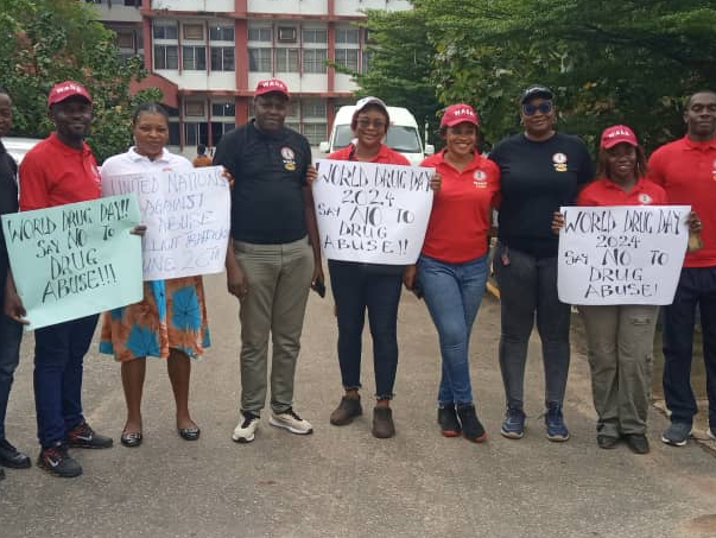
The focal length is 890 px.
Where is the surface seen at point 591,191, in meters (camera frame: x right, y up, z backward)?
(1.35, 0.45, -5.14)

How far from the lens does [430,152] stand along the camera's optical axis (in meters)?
16.9

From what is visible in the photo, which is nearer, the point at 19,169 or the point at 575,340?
the point at 19,169

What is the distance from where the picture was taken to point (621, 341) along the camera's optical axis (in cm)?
514

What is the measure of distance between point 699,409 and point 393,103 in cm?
2035

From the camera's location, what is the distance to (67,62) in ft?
62.1

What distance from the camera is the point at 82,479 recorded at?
15.0 ft

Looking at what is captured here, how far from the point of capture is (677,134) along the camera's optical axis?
381 inches

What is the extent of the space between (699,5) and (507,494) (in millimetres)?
4897

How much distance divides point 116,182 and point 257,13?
3628 centimetres

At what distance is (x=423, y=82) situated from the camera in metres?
22.9

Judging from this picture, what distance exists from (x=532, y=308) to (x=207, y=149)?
110 ft

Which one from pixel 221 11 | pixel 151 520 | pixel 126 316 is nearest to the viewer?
pixel 151 520

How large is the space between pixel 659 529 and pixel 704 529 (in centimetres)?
21

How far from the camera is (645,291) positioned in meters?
5.05

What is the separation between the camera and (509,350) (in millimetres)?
5324

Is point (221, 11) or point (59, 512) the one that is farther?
point (221, 11)

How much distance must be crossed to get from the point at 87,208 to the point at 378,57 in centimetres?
2379

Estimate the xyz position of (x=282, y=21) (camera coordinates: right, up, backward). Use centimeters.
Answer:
(-341, 1110, -4014)

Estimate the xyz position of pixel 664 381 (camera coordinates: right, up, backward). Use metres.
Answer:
(1.81, -0.66, -5.23)

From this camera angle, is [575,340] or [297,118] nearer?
[575,340]

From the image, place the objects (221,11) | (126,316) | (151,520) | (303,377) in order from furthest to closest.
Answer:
(221,11) > (303,377) > (126,316) > (151,520)

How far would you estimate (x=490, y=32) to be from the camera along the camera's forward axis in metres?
7.95
